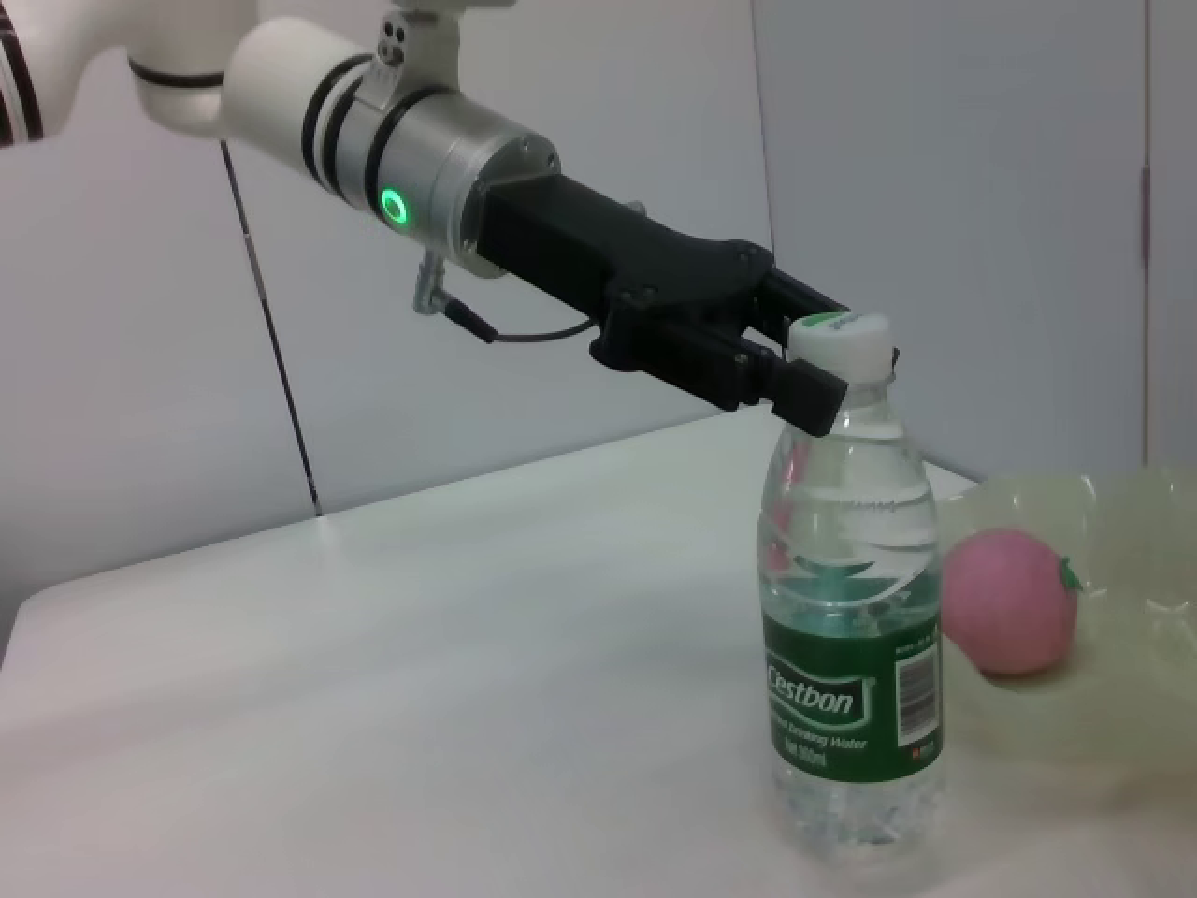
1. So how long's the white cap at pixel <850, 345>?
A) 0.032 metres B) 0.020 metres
A
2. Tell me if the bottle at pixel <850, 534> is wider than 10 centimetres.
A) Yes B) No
B
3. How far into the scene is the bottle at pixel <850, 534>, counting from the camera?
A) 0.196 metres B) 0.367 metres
B
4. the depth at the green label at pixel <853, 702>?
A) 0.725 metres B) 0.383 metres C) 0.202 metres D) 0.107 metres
B
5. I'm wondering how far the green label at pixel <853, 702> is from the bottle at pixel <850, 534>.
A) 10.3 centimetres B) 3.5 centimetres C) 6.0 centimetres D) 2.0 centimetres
C
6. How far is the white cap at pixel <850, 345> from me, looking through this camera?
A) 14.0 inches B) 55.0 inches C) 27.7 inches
A
